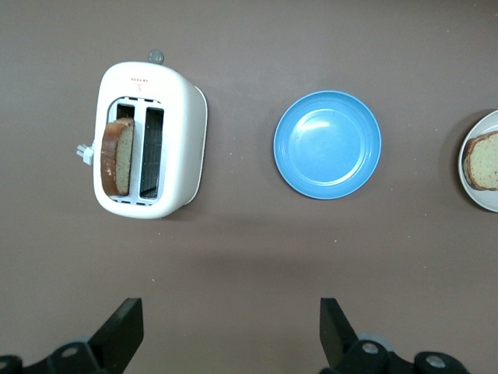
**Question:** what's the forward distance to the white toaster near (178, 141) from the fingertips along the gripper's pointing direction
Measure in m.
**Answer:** Roughly 0.269 metres.

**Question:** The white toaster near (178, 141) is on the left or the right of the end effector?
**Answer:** That's left.

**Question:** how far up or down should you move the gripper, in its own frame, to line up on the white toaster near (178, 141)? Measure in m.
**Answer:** The gripper should go 0.108 metres up.

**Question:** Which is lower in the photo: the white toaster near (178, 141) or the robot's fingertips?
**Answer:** The robot's fingertips are lower in the photo.

